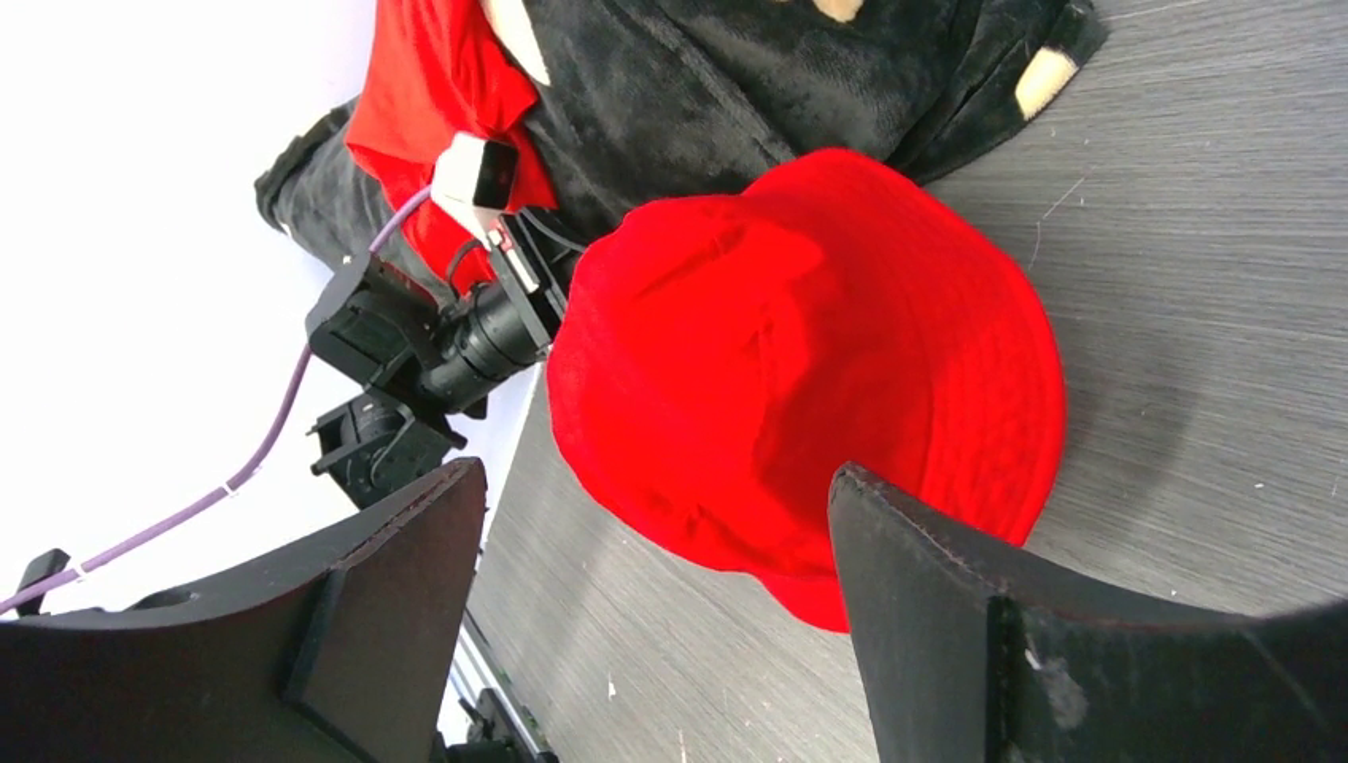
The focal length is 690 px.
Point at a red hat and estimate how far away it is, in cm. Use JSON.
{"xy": [806, 333], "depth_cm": 23.6}
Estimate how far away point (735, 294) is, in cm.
24.4
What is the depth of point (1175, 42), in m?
0.351
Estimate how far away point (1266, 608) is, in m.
0.279
